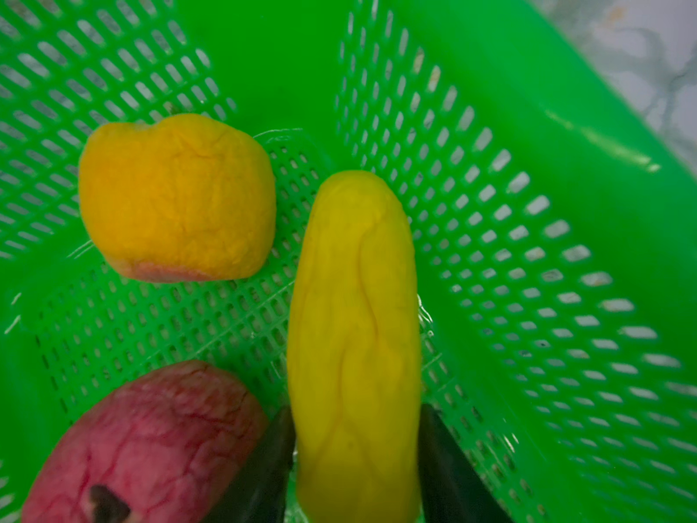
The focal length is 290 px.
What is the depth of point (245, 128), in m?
0.157
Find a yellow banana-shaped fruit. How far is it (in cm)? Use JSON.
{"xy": [353, 294], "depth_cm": 8.5}
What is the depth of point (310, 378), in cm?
8.3
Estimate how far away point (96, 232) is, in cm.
10.0
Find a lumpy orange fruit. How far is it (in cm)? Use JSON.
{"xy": [178, 199], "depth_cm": 9.9}
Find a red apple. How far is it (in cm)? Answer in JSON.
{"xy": [147, 443], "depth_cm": 8.4}
